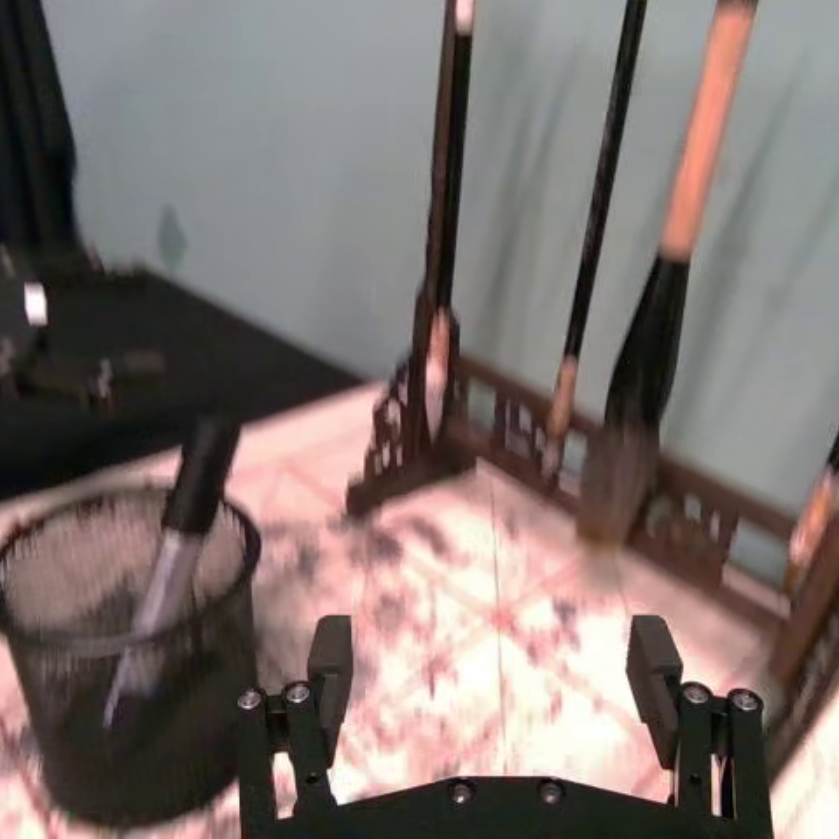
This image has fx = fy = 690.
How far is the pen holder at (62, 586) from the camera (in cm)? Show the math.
Physical span ≈ 12.4 cm
Opposite edges: (92, 499), (205, 803)
Apparent span = √((205 - 92)² + (803 - 499)²) = 324 px
Distance from the camera = focal length × physical span / apparent span = 690 × 12.4 / 324 = 26.4 cm
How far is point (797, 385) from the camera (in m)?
0.374
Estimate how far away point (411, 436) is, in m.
0.424
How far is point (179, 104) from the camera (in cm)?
67.9
